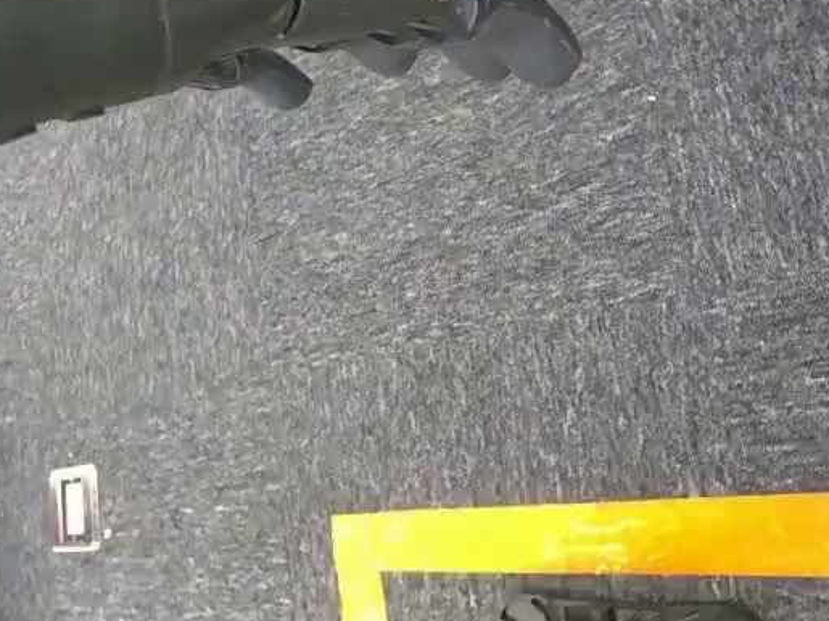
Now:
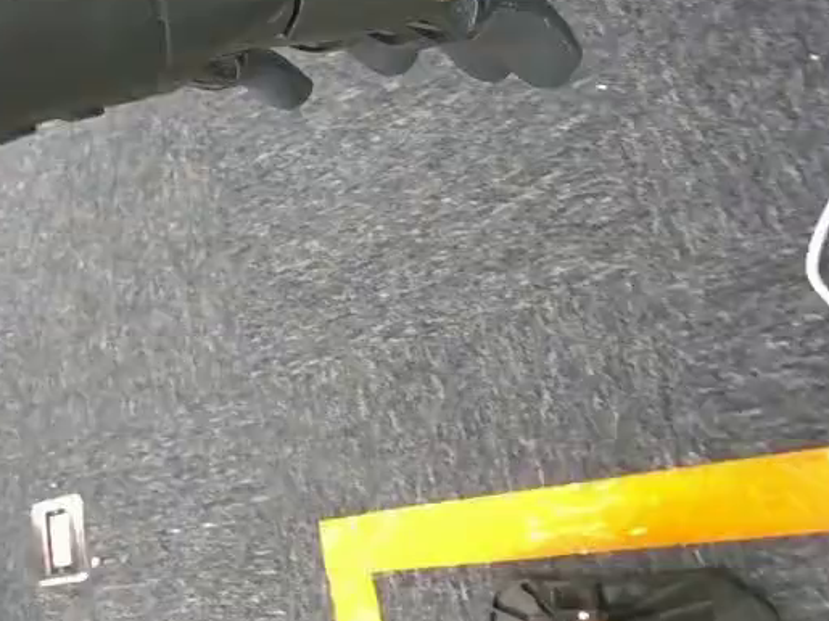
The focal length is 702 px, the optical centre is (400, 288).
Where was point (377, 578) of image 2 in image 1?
[385, 577]
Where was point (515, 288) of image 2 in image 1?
[546, 299]
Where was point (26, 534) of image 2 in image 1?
[42, 500]
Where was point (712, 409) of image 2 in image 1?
[741, 440]
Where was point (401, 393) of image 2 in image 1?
[422, 395]
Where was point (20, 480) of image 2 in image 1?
[38, 445]
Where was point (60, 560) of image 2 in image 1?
[73, 528]
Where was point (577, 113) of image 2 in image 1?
[622, 123]
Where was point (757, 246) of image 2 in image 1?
[802, 277]
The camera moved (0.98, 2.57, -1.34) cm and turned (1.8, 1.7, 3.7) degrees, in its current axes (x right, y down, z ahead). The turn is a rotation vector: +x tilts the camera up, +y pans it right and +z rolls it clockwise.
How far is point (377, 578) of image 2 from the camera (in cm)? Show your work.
Same point in image 1: (385, 577)
Lens distortion: small
With the camera's turn undone = (385, 577) rotated by (-1.8, -1.7, -3.7) degrees = (383, 604)
Disparity in y = 604 − 578 = 26 px
Pixels from centre = 604 − 288 = 316 px
Depth = (focal length × move down − pixels from centre × move ahead) / disparity = (702 × 2.57 − 316 × (-1.34)) / 26 = (1804.14 − (-423.44)) / 26 = 2227.58 / 26 = 85.7 cm
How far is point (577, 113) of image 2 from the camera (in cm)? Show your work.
Same point in image 1: (622, 123)
Lens distortion: small
With the camera's turn undone = (622, 123) rotated by (-1.8, -1.7, -3.7) degrees = (588, 134)
Disparity in y = 134 − 113 = 21 px
Pixels from centre = 134 − 288 = -154 px
Depth = (focal length × move down − pixels from centre × move ahead) / disparity = (702 × 2.57 − (-154) × (-1.34)) / 21 = (1804.14 − 206.36) / 21 = 1597.78 / 21 = 76.1 cm
